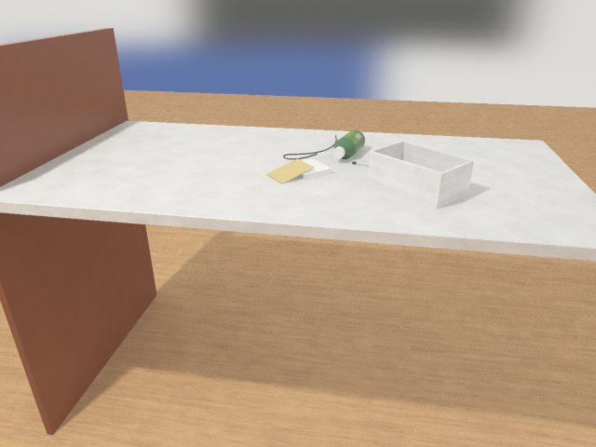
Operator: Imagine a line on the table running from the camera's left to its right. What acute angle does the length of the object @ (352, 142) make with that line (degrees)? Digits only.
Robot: 64
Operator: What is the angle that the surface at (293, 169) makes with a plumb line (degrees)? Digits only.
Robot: 76
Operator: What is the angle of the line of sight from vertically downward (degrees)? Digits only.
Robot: 63
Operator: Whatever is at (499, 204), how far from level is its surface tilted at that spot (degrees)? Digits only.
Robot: 0
